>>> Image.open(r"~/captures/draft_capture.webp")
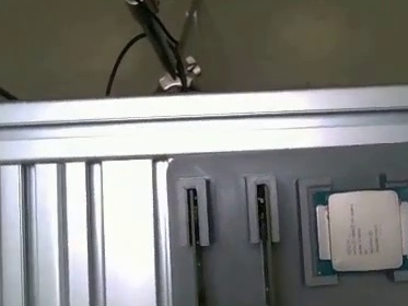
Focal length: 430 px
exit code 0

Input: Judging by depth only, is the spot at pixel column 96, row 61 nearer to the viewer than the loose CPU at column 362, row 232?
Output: No
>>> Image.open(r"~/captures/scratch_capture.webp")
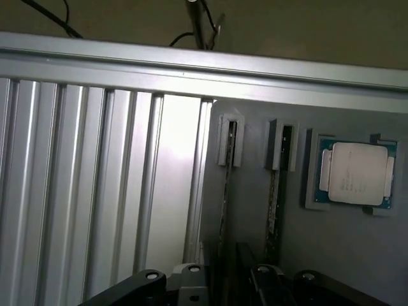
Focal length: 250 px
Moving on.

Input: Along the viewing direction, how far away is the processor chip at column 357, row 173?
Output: 17.2 centimeters
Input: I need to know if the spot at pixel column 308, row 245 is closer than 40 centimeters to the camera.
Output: Yes
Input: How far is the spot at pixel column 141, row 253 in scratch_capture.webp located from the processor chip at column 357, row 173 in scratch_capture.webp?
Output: 17.3 centimeters
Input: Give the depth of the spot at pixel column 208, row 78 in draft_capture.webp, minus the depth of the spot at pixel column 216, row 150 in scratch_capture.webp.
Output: 93.2 centimeters
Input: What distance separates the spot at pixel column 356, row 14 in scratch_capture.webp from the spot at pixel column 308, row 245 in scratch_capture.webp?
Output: 118.8 centimeters
